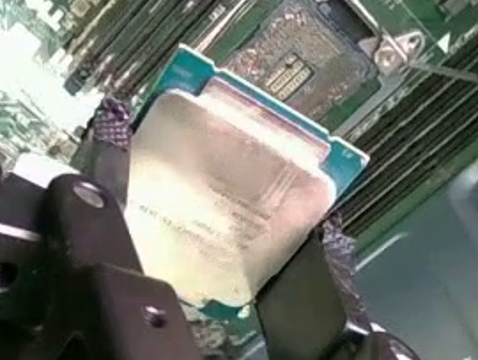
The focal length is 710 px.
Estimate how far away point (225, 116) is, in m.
0.14
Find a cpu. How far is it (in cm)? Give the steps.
Position in the image: (236, 185)
Edges: (133, 137), (300, 244)
Apparent size = sqrt((300 - 133)^2 + (244 - 137)^2) = 198 px
Real size: about 4.2 cm
Depth = focal length * real size / apparent size = 710 * 4.2 / 198 = 15.1 cm
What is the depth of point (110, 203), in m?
0.11
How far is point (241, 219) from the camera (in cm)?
14.7
